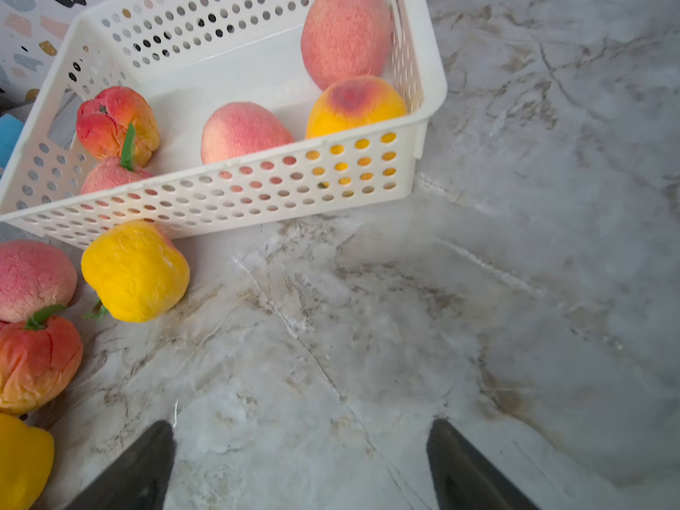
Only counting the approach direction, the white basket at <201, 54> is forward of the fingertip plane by 36.5 centimeters.
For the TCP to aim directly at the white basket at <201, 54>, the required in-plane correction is 12.3 centimeters to the left and 13.9 centimeters up.
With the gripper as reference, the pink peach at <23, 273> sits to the left.
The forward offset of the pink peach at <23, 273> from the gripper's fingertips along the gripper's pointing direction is 15.2 centimeters.
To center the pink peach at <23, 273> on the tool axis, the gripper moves 22.9 centimeters to the left and 2.7 centimeters down.
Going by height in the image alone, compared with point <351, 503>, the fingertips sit higher.
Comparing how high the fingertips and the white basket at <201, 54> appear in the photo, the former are lower.
